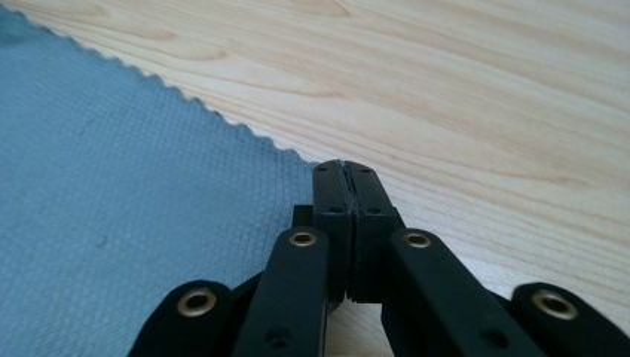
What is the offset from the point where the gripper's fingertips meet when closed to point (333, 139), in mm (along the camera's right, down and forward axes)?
(0, -24, 32)

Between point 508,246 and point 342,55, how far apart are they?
0.392 feet

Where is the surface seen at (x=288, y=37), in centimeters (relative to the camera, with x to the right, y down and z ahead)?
(-1.4, -7.7, 17.8)

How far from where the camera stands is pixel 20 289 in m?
0.090

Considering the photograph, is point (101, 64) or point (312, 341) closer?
point (312, 341)

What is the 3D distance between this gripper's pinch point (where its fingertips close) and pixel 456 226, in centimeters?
5.0

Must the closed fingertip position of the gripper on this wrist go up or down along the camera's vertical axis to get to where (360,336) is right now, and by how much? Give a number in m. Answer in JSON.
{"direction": "down", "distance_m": 0.045}

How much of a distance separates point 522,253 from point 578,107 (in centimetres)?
9.1

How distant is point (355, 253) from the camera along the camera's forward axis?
8.0 cm

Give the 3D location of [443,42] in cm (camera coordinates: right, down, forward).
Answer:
(7.2, -7.6, 18.0)

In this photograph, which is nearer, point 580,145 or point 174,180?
point 174,180

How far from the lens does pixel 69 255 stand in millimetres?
95

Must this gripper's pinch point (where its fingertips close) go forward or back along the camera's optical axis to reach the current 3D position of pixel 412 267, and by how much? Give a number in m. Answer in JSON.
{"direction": "back", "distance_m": 0.049}

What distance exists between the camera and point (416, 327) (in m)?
0.062

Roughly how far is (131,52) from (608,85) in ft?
0.820

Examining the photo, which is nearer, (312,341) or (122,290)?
(312,341)

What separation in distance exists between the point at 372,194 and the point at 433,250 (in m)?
0.023

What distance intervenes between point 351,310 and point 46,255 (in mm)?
95

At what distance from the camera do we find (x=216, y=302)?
0.059m

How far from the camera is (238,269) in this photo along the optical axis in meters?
0.096

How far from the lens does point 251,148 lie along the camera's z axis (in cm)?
12.5

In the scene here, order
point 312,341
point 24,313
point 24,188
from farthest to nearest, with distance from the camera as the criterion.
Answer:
point 24,188, point 24,313, point 312,341

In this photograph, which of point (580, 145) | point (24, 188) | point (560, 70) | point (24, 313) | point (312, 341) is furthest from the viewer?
point (560, 70)

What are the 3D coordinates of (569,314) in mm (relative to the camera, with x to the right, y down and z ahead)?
(43, 23, 54)

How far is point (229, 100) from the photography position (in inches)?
6.06

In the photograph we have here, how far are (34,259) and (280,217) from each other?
0.073 metres

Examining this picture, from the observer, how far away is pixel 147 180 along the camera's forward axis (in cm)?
11.2
